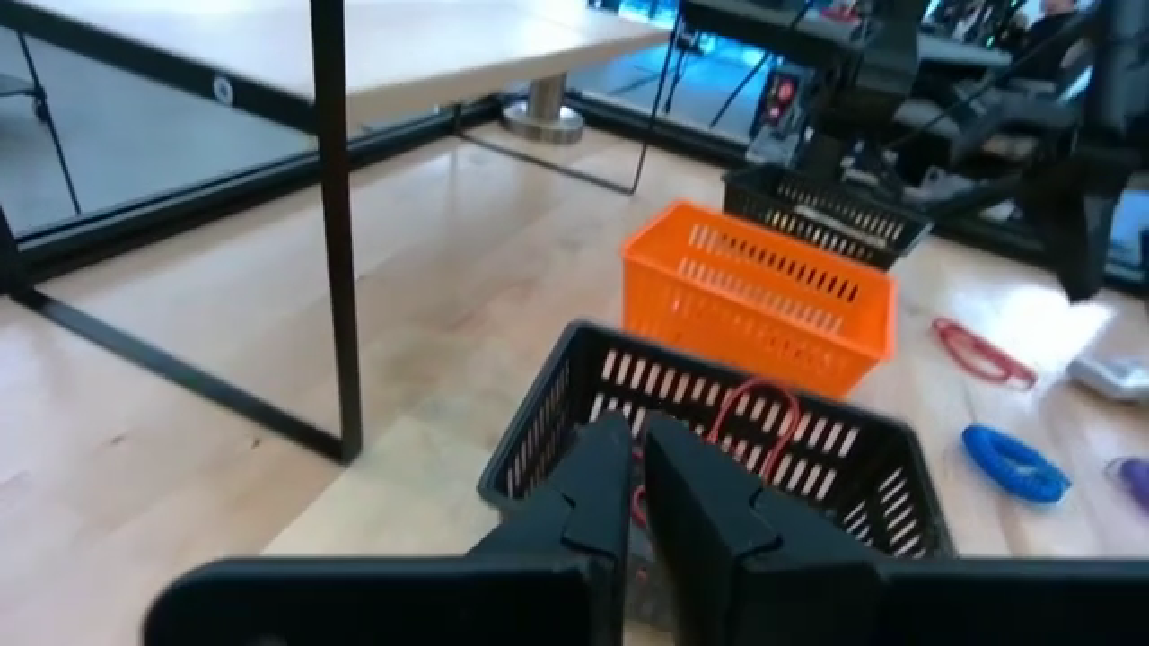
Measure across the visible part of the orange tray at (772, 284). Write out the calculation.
Actual size ≈ 15.1 cm
Edges: (624, 256), (895, 345)
Size in pixels = √((895 − 624)² + (345 − 256)²) = 285 px
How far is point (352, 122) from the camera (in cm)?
18.0
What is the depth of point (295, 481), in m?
0.236
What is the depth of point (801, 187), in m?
0.553
